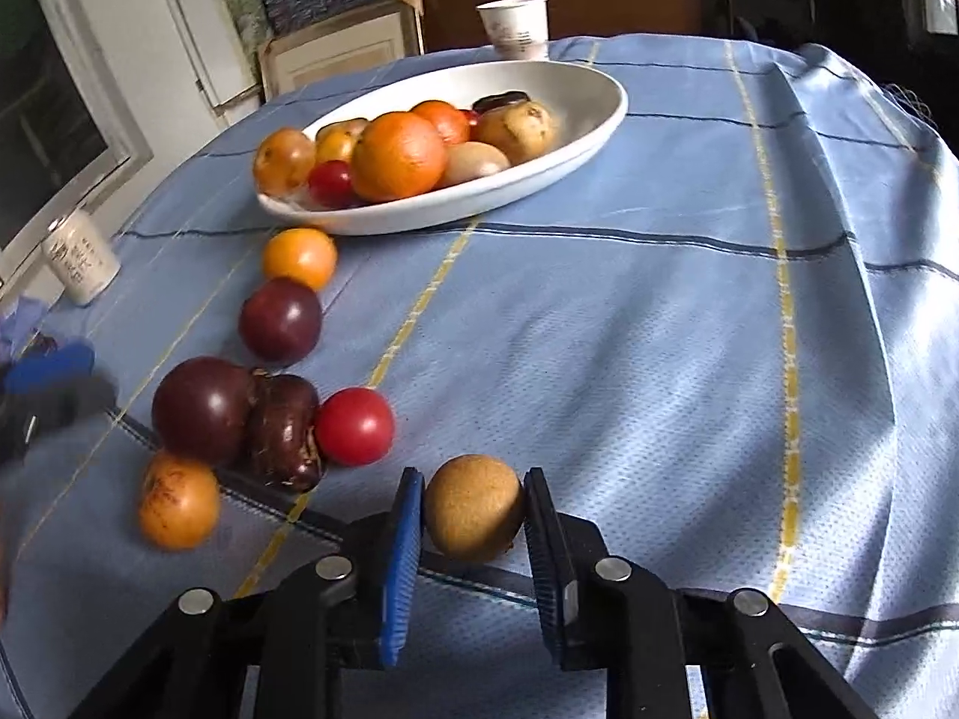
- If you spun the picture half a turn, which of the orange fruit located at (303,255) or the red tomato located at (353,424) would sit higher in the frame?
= the red tomato
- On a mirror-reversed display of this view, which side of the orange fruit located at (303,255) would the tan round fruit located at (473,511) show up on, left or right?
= left
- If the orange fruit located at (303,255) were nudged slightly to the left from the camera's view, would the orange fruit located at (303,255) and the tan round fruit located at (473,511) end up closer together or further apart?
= further apart
